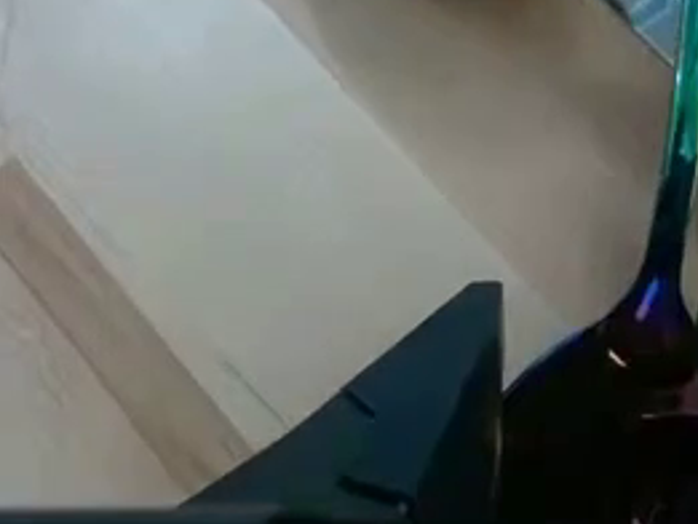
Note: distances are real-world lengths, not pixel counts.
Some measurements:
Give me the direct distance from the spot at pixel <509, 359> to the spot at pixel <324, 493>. Estimated: 58 mm.
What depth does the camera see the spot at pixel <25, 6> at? It's 145 mm away.
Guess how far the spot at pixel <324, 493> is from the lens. That's 62 mm.
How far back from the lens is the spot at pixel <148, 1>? The spot at pixel <148, 1> sits about 137 mm away.
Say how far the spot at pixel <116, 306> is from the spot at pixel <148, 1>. About 45 mm, straight-line.
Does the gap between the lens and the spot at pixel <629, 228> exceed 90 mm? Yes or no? Yes
